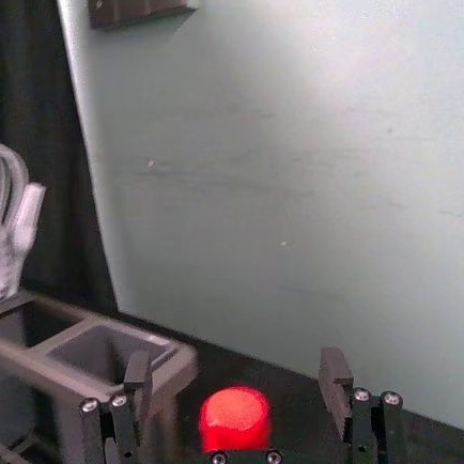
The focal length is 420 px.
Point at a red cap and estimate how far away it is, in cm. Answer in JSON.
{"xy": [234, 415], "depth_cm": 19.0}
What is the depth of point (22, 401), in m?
0.338
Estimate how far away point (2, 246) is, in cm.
28.4
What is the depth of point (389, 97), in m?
0.621
